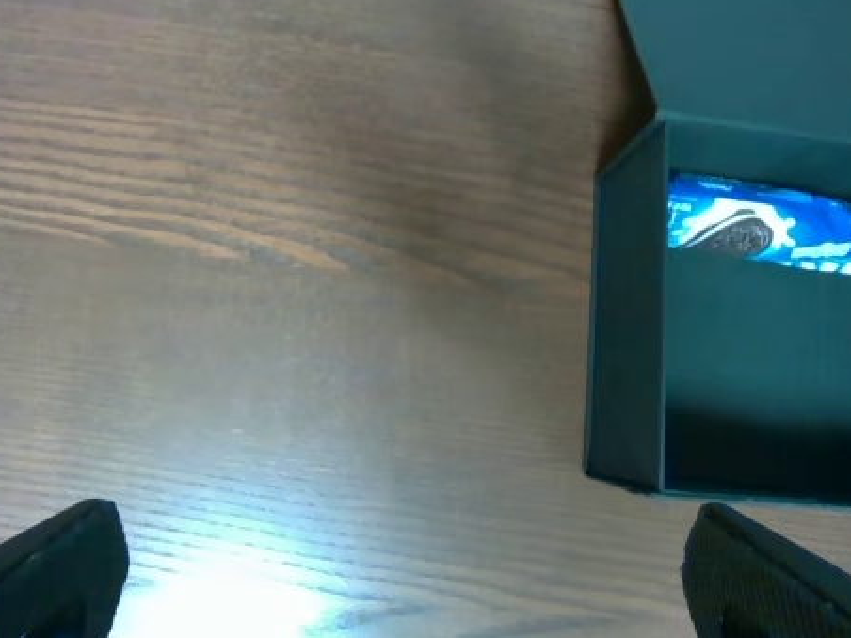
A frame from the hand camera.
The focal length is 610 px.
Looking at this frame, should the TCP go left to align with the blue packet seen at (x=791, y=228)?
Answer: No
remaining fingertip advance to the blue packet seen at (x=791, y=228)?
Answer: 24.5 centimetres
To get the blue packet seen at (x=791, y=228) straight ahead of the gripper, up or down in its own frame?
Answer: Down
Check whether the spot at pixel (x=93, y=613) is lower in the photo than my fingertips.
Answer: Yes
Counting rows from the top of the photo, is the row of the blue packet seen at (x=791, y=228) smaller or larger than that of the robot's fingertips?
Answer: Smaller
